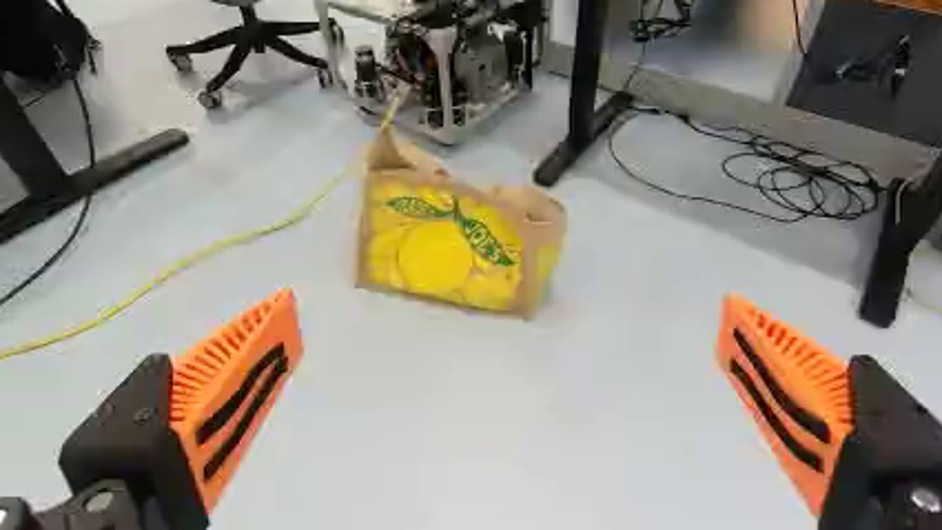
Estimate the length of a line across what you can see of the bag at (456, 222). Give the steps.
Real size ~ 43.0 cm
Edge pixels: (363, 205), (562, 242)
Size in pixels = sqrt((562 - 363)**2 + (242 - 205)**2) = 202 px
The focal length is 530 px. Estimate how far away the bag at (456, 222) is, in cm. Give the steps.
Depth = focal length * real size / size in pixels = 530 * 43.0 / 202 = 112.8 cm
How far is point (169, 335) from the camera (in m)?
1.150
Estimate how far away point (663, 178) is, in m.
1.577
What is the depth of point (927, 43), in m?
1.360
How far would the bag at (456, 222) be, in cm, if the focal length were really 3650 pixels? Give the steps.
Depth = focal length * real size / size in pixels = 3650 * 43.0 / 202 = 777.0 cm
